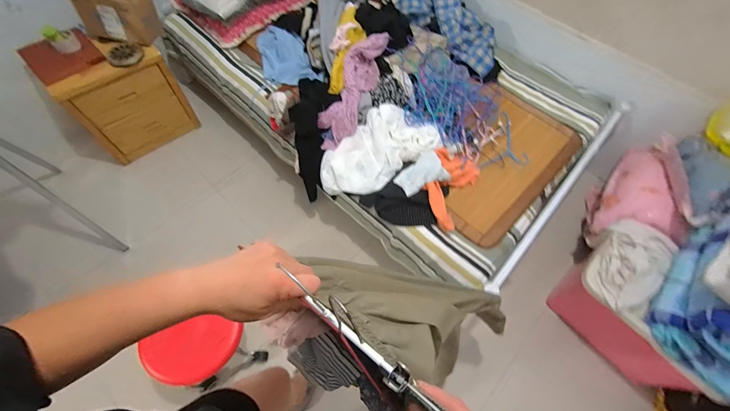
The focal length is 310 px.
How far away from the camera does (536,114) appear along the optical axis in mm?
1539

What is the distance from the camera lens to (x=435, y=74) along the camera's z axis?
56.89 inches

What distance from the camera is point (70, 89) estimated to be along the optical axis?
4.275 feet

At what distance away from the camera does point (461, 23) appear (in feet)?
5.23

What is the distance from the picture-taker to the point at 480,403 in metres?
1.33

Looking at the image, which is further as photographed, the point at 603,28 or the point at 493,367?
the point at 603,28

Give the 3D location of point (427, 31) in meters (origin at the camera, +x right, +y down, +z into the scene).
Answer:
(0.301, -0.842, 1.506)

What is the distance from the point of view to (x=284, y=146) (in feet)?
4.87

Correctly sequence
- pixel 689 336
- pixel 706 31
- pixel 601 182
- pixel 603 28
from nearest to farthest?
pixel 689 336, pixel 706 31, pixel 603 28, pixel 601 182

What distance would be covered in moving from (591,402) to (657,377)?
0.28 meters

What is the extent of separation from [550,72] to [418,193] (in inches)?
50.92

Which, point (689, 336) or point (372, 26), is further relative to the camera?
point (372, 26)

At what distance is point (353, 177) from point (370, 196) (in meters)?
0.11

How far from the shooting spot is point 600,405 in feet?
4.45

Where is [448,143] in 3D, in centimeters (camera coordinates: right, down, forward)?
(36.0, -26.7, 133.3)

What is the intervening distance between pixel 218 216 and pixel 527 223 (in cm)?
163.5

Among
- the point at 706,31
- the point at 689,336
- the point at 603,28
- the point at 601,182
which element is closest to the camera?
the point at 689,336

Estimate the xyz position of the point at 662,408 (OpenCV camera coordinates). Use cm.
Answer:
(127.0, 86.3, 132.5)

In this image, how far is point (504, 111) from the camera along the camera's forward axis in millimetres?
1516

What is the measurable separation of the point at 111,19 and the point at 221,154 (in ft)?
2.42

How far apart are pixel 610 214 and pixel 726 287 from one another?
1.959 feet

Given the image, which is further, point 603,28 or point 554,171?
point 603,28

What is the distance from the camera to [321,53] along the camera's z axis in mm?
1404
